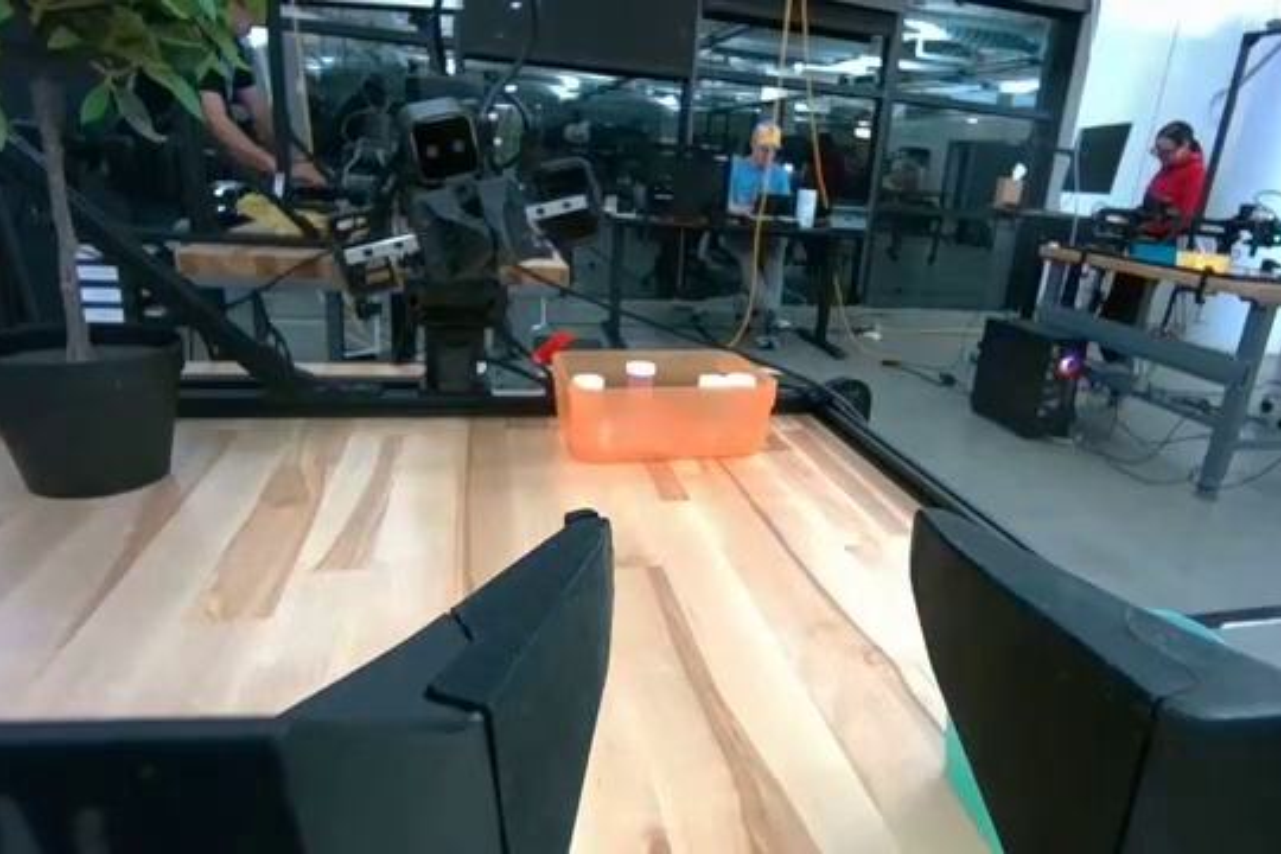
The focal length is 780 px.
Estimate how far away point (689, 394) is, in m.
0.65
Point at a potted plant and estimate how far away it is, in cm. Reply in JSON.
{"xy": [77, 383], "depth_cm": 47.7}
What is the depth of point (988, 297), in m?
5.32
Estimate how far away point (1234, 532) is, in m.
2.62
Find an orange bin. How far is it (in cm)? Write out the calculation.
Location: (672, 418)
Endpoints: (558, 406), (772, 406)
Size in pixels = 772 − 558 = 214 px
Actual size ≈ 18.0 cm
Depth = focal length × actual size / size in pixels = 780 × 18.0 / 214 = 65.6 cm
